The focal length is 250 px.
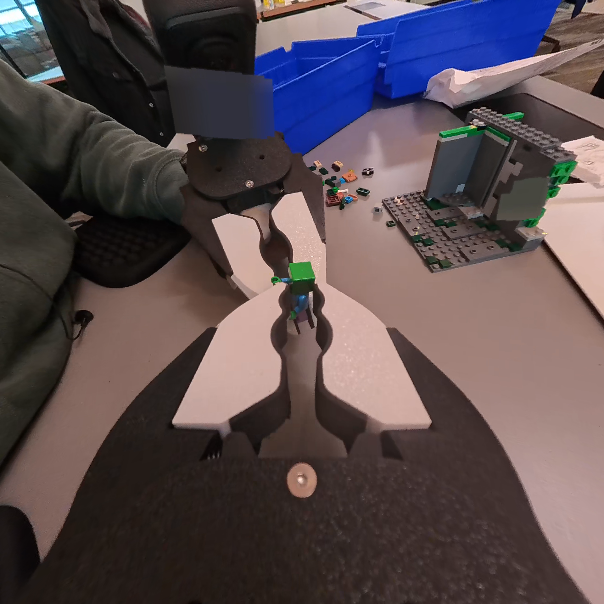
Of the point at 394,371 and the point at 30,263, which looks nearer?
the point at 394,371

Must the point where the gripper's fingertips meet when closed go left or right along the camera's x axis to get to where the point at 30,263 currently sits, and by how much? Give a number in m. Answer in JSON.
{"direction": "left", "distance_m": 0.234}

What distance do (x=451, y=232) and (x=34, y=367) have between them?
1.246ft

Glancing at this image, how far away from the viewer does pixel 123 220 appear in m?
0.337

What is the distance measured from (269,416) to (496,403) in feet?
0.537

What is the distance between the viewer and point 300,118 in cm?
37.7

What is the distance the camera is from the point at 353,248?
0.269 metres

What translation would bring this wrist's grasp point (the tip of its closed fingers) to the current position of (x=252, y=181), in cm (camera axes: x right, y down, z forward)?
(-3.3, -7.3, 2.6)

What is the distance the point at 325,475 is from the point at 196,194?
0.579ft

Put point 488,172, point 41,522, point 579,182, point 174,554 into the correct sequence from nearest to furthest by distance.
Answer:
point 174,554, point 41,522, point 488,172, point 579,182

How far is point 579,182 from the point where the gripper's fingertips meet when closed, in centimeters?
35.4

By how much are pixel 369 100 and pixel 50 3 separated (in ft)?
3.792

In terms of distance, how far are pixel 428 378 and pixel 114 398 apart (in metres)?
0.234

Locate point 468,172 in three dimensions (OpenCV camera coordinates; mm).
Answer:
(175, -137, 267)

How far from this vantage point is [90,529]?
0.152ft

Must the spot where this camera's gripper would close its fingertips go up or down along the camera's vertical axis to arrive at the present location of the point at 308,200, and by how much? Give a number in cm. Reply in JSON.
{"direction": "up", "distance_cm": 6.1}

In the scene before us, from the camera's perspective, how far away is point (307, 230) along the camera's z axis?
16.9cm

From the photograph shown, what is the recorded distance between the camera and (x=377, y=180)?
1.128 ft

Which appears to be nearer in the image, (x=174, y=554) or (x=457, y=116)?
(x=174, y=554)

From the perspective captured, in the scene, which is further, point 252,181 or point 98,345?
point 98,345

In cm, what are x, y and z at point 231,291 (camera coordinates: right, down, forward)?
(-7.2, -1.0, 25.7)

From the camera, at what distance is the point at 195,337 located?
22.9cm

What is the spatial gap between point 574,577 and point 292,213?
232 mm

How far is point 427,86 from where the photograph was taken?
0.467 m

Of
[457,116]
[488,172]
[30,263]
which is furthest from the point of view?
[457,116]

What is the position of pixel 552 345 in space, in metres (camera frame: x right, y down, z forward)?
(0.176, 0.030, 0.178)

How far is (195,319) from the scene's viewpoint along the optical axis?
242 millimetres
